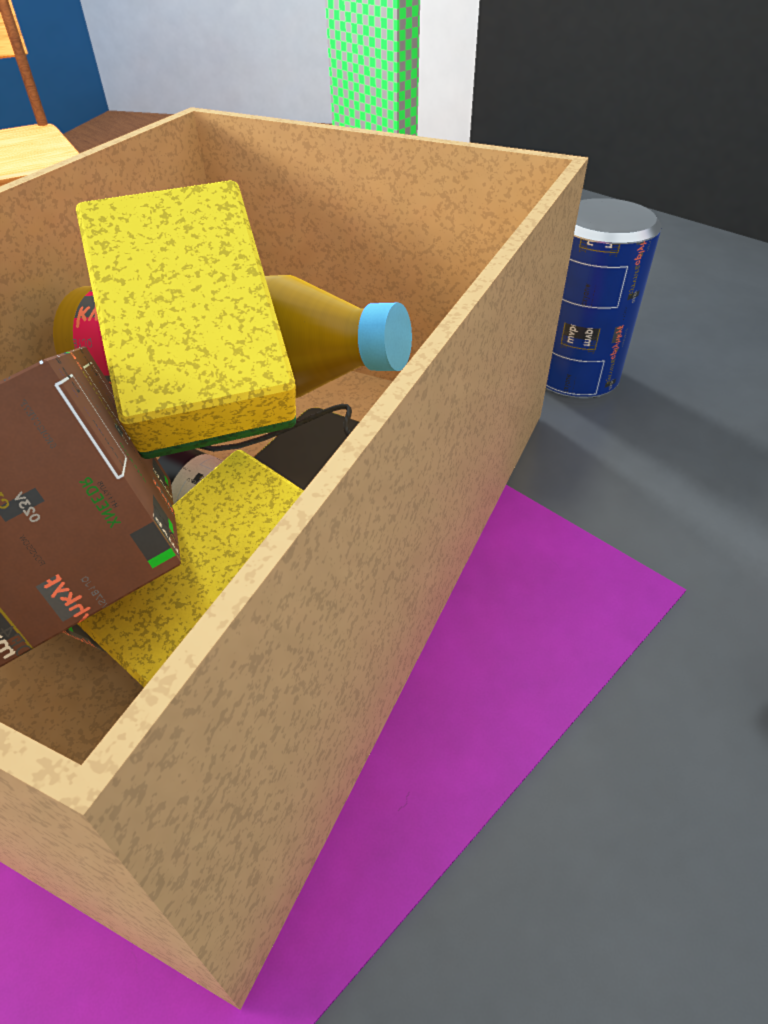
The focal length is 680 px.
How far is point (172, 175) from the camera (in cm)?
43.6
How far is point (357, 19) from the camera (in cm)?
186.3
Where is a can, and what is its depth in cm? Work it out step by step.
Pixel: (601, 296)
Opposite edges: (586, 398), (623, 200)
Size in pixels = sqrt((623 - 586)^2 + (398 - 200)^2) = 201 px
True size: about 13.1 cm
Distance = focal length * true size / size in pixels = 680 * 13.1 / 201 = 44.3 cm
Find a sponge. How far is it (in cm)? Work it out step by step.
Pixel: (186, 318)
Opposite edges: (162, 191), (216, 443)
Size in pixels = sqrt((216 - 162)^2 + (443 - 191)^2) = 258 px
True size: about 10.2 cm
Distance = focal length * true size / size in pixels = 680 * 10.2 / 258 = 26.9 cm
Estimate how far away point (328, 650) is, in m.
0.210
